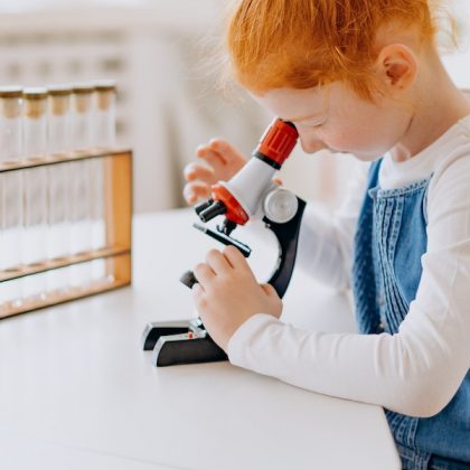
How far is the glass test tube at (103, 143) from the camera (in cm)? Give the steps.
Opposite edges: (104, 82), (104, 222)
Physical size: about 17.0 cm
Size in pixels = 222 - 82 = 140 px
Focal length: about 1160 px
Depth = focal length * physical size / size in pixels = 1160 * 17.0 / 140 = 140.9 cm
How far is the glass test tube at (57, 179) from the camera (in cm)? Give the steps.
Opposite edges: (60, 88), (59, 248)
Physical size: about 18.8 cm
Size in pixels = sqrt((60 - 59)^2 + (248 - 88)^2) = 160 px
Depth = focal length * physical size / size in pixels = 1160 * 18.8 / 160 = 136.3 cm
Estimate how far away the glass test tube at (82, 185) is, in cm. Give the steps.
Opposite edges: (84, 86), (79, 264)
Physical size: about 21.4 cm
Size in pixels = sqrt((84 - 79)^2 + (264 - 86)^2) = 178 px
Depth = focal length * physical size / size in pixels = 1160 * 21.4 / 178 = 139.5 cm
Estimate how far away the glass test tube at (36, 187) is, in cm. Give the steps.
Opposite edges: (35, 88), (35, 263)
Physical size: about 20.0 cm
Size in pixels = 263 - 88 = 175 px
Depth = focal length * physical size / size in pixels = 1160 * 20.0 / 175 = 132.6 cm
